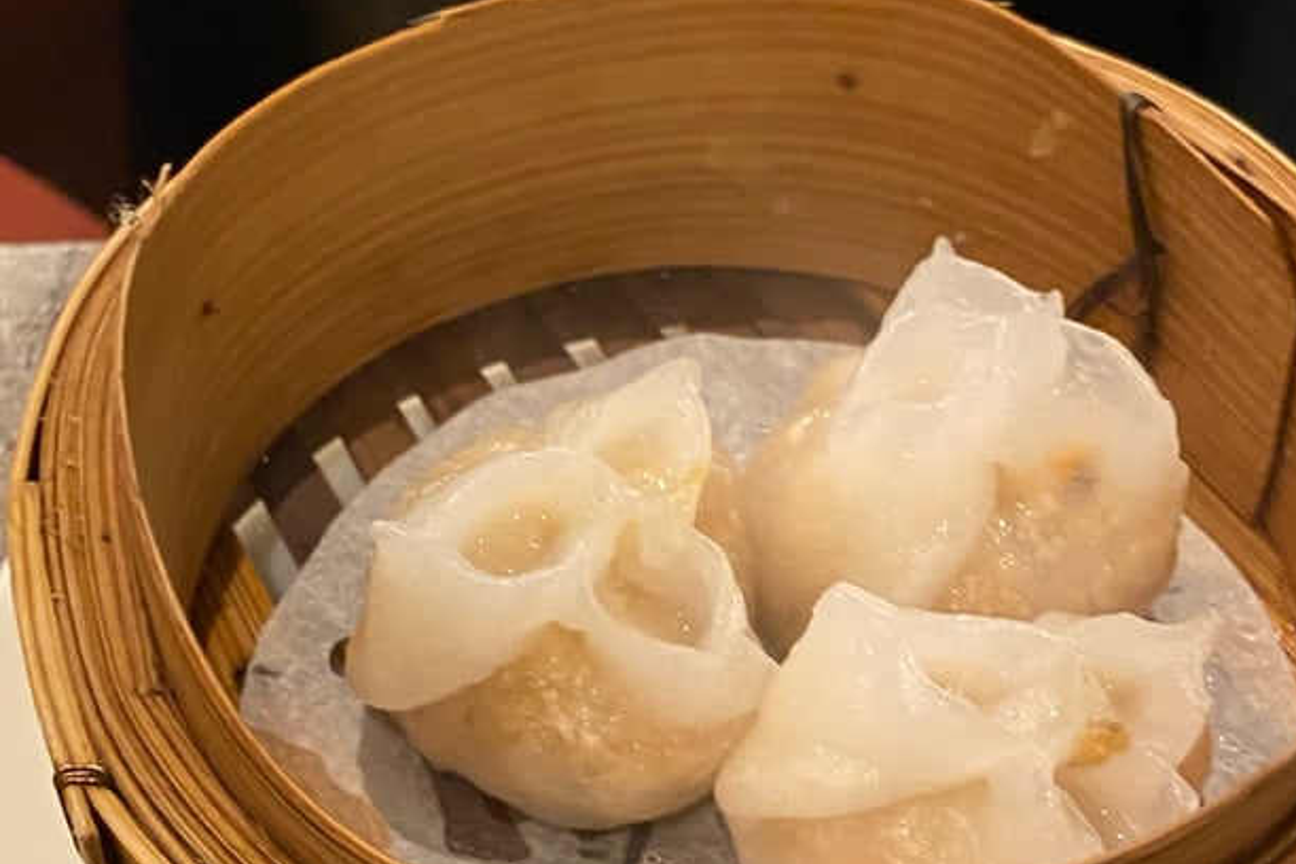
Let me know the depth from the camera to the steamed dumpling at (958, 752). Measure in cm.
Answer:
32.4 cm
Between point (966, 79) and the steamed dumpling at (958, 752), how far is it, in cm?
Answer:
10.6 cm
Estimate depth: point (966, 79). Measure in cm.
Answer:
38.4 cm
